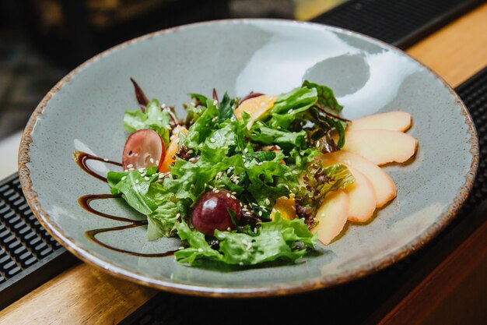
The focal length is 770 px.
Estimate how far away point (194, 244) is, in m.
0.391
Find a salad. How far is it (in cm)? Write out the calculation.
Pixel: (247, 173)
Opposite edges: (107, 175), (413, 152)
Size in the image = sqrt((413 - 107)^2 + (175 - 152)^2) = 307 px
Real size: about 17.1 cm
Depth = focal length * real size / size in the image = 770 * 17.1 / 307 = 42.9 cm
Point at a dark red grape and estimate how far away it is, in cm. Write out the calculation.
Pixel: (215, 212)
Opposite edges: (193, 224), (238, 200)
Size in the image = sqrt((238 - 193)^2 + (224 - 200)^2) = 51 px
Real size: about 2.7 cm
Depth = focal length * real size / size in the image = 770 * 2.7 / 51 = 40.8 cm
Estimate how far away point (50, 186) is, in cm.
41.0
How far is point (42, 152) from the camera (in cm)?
43.0
